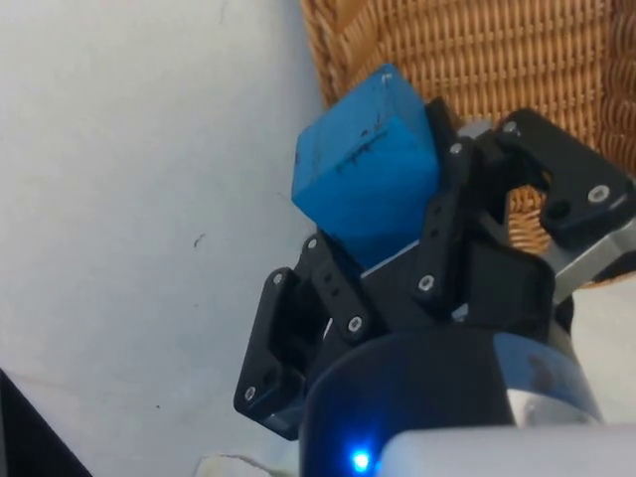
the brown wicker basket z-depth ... 0.355 m
